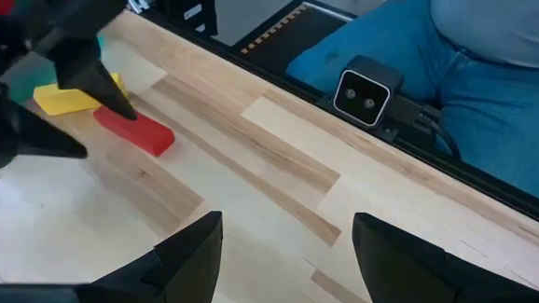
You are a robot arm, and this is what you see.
To spot the yellow block near 59,102 near the beginning of an edge-to-edge sweep of the photo, should the sweep begin at the right or left edge? Return JSON.
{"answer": "left"}
Suppose the red block near 150,135 leans over sideways onto the yellow block near 59,102. Which side of the red block near 150,135 should be propped, left or right, camera's view? Return JSON.
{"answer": "left"}
Which half of a non-mirrored copy of this photo contains the red block near 150,135, left or right? Return JSON.
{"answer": "left"}
